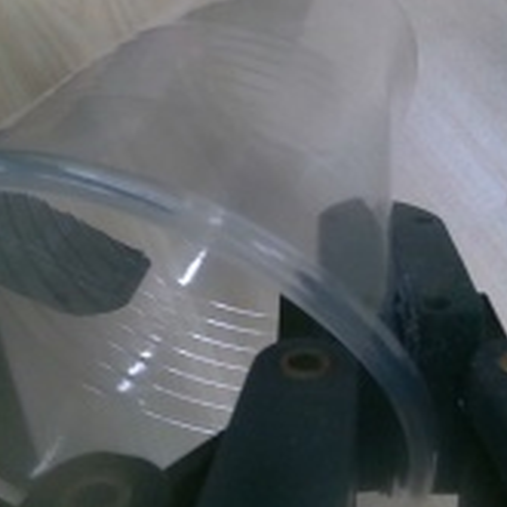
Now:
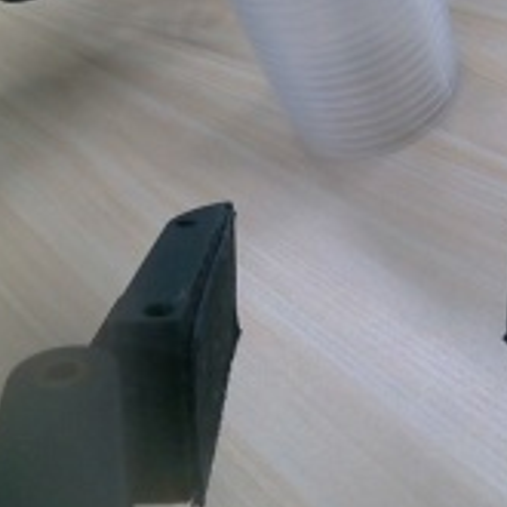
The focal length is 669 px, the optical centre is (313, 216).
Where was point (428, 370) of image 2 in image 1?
out of view
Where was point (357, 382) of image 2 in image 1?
out of view
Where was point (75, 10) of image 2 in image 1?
out of view
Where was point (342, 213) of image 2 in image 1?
out of view
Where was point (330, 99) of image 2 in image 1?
out of view
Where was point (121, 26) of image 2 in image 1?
out of view
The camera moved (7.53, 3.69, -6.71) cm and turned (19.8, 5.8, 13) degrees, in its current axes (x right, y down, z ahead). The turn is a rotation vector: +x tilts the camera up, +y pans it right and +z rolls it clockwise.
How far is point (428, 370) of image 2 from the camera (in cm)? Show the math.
Same point in image 1: out of view, so can't triangulate
Estimated depth ≈ 18.3 cm
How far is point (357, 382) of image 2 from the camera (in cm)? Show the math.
Same point in image 1: out of view, so can't triangulate
Estimated depth ≈ 18.9 cm
